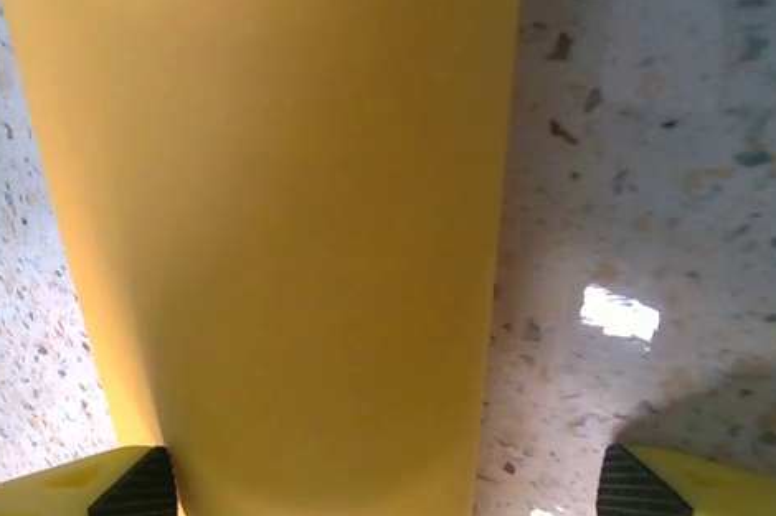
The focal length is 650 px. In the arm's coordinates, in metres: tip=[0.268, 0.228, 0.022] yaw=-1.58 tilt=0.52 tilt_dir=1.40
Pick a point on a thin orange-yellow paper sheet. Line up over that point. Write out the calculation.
Thin orange-yellow paper sheet: at (263, 23)
Spot straight below the gripper: (386, 477)
Offset right in the picture ≈ -0.006 m
Offset up in the picture ≈ 0.063 m
Picture right, in the arm's axes = (cos(yaw), sin(yaw)) = (cos(-1.58), sin(-1.58)) = (-0.009, -1.000)
Picture up, in the arm's axes = (-sin(yaw), cos(yaw)) = (1.000, -0.009)
Move = offset right × picture right + offset up × picture up = -0.006 × (-0.009, -1.000) + 0.063 × (1.000, -0.009) = (0.063, 0.005) m
New position = tip + move = (0.268, 0.228) + (0.063, 0.005) = (0.331, 0.233) m
Distance to move = √(0.063² + 0.005²) = 0.063 m
Already lined up (within 0.02 m)? 0.063 ≥ 0.02, so no
